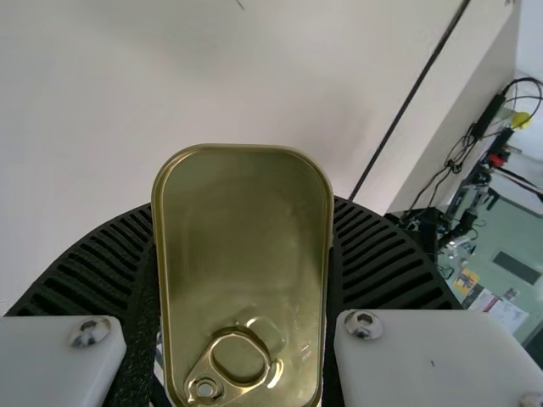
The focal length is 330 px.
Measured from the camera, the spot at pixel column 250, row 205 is 107 mm away.
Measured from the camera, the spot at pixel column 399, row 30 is 415 mm away.
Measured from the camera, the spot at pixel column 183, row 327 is 107 mm away.
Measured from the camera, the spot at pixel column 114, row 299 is 82 mm away.
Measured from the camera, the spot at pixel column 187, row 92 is 247 mm away.
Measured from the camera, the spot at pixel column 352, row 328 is 65 mm away.
